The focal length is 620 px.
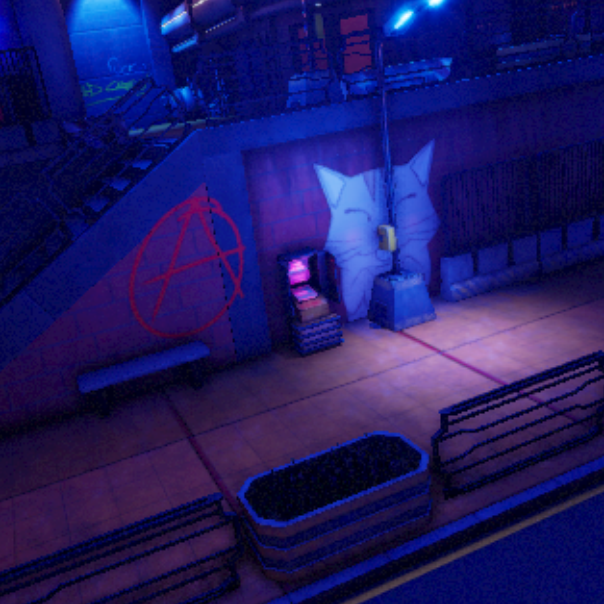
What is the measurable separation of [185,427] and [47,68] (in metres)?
15.7

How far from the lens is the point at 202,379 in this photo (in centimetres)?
1201

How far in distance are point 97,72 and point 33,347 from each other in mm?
20925

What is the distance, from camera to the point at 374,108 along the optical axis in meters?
12.6

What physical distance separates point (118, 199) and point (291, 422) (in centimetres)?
504

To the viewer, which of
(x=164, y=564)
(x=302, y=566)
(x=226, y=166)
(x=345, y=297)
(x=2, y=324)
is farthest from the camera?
(x=345, y=297)

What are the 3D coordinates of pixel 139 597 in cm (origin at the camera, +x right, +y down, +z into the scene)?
(-188, 337, 683)

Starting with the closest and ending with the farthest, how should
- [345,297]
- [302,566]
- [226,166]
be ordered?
[302,566], [226,166], [345,297]

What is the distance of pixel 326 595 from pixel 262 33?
18291 mm

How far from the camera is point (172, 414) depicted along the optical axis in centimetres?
1082

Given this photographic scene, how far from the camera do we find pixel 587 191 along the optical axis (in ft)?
53.1

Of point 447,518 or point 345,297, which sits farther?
point 345,297

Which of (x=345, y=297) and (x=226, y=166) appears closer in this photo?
(x=226, y=166)

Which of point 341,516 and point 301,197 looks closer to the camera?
point 341,516

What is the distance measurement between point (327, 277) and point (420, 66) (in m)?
5.19

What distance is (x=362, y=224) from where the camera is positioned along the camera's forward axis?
1349cm

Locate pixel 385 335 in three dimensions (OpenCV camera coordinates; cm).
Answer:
(166, 70, 1302)

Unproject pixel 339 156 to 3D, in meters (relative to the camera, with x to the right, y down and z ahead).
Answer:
(0.70, -2.98, 12.84)

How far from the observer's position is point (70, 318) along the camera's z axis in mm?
10893

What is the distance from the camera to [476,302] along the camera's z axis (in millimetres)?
14129

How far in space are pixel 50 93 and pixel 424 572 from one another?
1964 cm

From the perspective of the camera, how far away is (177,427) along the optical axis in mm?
10342

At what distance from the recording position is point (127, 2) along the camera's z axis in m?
27.5
